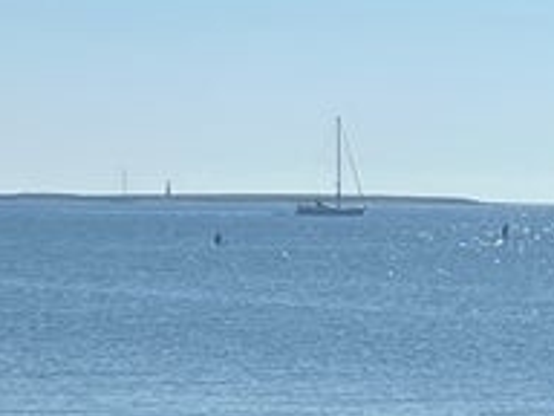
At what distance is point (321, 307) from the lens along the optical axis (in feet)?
217

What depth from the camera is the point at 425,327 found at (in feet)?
184

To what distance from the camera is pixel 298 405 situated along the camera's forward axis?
107 feet

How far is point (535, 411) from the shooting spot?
105 ft

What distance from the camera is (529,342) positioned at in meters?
50.9

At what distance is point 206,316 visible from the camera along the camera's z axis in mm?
60806

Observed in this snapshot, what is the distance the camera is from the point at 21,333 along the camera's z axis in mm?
53496

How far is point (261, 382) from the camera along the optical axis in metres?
37.4
